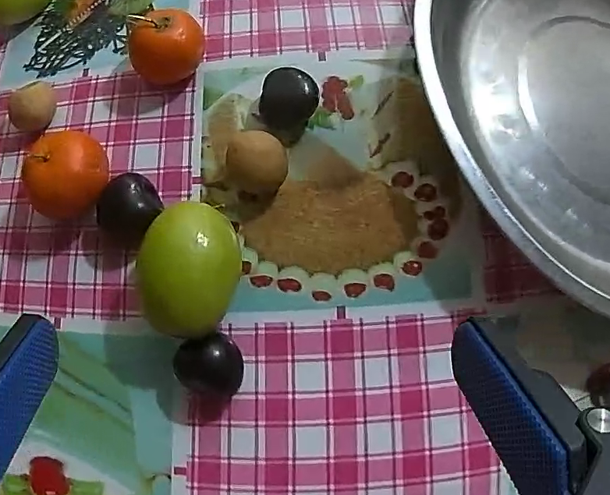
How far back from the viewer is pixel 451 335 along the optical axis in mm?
188

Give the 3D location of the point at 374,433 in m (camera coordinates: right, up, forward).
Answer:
(0.028, -0.073, 0.176)

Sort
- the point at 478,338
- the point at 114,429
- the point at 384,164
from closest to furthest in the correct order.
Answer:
the point at 478,338
the point at 114,429
the point at 384,164

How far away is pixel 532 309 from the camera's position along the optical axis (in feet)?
0.619

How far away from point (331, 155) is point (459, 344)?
0.120m

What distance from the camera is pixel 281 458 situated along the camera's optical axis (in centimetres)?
17.4

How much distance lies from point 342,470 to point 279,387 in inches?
1.65

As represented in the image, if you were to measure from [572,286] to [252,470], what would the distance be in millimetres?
138

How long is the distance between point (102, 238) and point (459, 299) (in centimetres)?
15.6

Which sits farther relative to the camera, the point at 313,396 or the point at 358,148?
the point at 358,148

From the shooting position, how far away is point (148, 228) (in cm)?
17.0

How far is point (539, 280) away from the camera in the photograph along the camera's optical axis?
0.630 ft

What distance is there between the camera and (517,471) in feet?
0.259

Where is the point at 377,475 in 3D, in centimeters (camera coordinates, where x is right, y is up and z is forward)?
(3.0, -8.9, 17.0)

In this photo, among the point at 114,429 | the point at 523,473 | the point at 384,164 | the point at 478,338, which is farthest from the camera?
the point at 384,164

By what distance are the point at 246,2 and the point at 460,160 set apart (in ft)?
0.464

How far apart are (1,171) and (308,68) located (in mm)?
166

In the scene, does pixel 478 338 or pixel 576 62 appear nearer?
pixel 478 338

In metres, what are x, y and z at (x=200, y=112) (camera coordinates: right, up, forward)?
(-0.048, 0.063, 0.213)

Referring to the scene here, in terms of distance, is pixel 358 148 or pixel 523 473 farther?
pixel 358 148

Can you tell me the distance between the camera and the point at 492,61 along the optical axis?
21.3cm

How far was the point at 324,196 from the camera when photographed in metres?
0.203

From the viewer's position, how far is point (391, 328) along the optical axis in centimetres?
19.0
